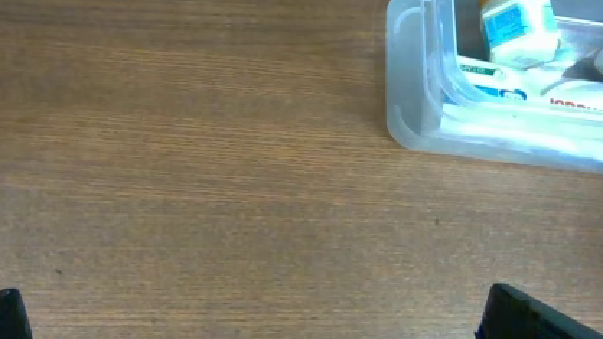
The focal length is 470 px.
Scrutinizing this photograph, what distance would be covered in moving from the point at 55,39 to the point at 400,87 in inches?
8.74

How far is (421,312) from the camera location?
11.10 inches

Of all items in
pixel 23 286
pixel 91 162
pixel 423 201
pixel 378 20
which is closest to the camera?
pixel 23 286

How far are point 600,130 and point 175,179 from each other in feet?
0.74

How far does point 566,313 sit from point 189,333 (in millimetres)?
224

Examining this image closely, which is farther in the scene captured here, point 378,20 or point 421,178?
point 378,20

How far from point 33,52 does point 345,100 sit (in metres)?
0.20

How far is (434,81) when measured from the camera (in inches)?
8.63

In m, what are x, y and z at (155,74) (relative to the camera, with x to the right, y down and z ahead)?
(-0.092, -0.060, 0.284)

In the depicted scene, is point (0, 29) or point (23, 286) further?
point (0, 29)

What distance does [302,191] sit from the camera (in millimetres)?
285

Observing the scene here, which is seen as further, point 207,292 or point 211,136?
point 211,136

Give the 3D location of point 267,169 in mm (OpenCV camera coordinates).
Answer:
(-21, 0, 284)

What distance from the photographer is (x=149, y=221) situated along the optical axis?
0.26 m

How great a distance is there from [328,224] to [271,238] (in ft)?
0.11

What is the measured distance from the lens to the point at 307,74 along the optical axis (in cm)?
30.5

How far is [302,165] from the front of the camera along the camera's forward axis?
28.9 centimetres

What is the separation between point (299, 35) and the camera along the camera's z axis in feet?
1.02

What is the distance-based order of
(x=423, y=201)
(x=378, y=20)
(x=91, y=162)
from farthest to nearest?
1. (x=378, y=20)
2. (x=423, y=201)
3. (x=91, y=162)

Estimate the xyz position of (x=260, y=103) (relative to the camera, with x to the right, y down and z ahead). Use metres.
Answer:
(-0.027, -0.042, 0.293)

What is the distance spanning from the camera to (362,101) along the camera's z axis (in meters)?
0.31

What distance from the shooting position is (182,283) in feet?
0.85

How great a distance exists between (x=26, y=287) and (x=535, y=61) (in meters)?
0.33
